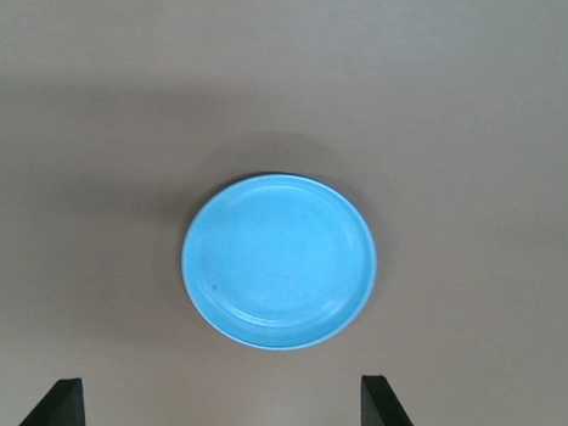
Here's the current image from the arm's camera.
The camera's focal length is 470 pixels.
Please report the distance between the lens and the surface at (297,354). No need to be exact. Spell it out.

five hundred forty-six millimetres

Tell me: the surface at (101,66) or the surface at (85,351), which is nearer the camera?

the surface at (101,66)

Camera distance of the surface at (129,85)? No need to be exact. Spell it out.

four hundred forty-four millimetres

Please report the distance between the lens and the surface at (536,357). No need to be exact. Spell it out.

five hundred fifty-two millimetres

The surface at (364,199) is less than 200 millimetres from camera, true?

no

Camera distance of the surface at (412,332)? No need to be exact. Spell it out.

five hundred thirty-nine millimetres

